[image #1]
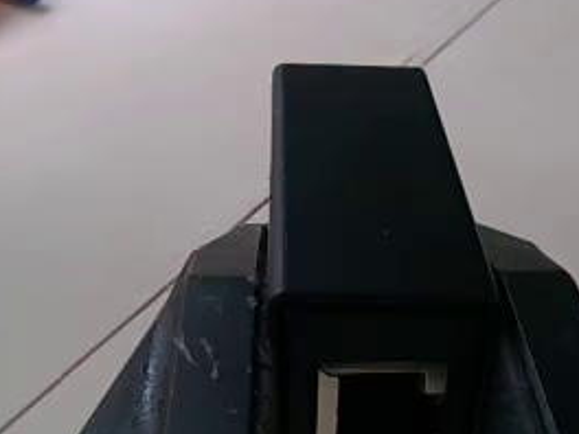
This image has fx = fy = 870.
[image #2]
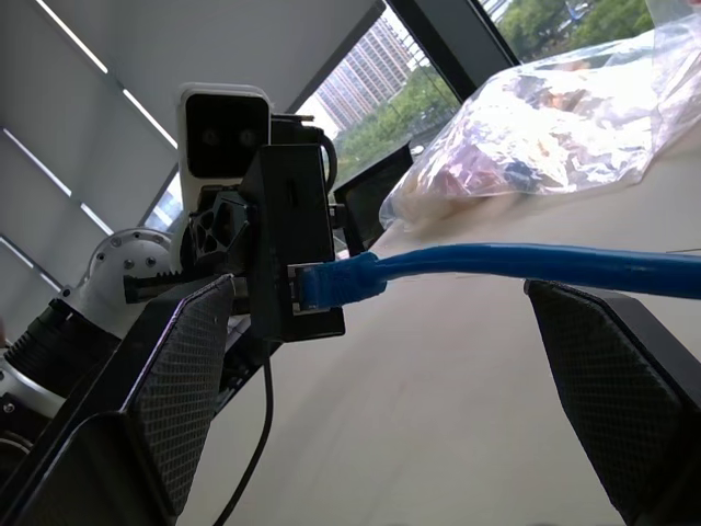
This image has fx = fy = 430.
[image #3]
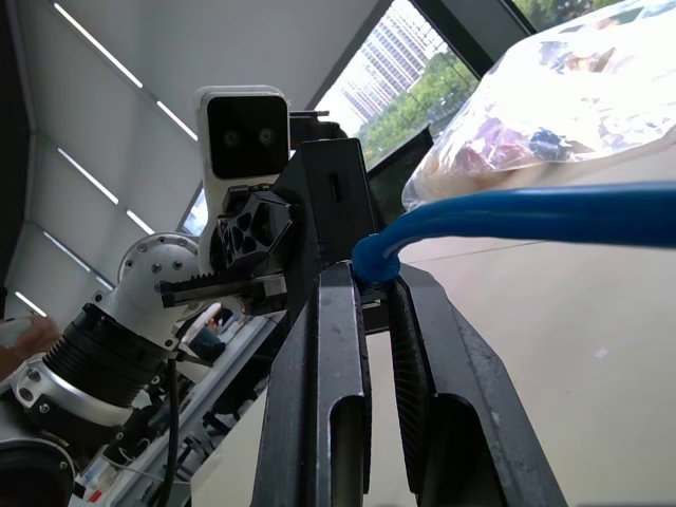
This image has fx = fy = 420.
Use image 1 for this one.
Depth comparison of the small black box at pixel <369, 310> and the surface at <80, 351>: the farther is the surface at <80, 351>.
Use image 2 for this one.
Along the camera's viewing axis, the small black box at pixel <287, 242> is 14 centimetres out.
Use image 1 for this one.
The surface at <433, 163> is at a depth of 8 centimetres.
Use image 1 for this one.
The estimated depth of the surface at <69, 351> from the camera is 22 centimetres.
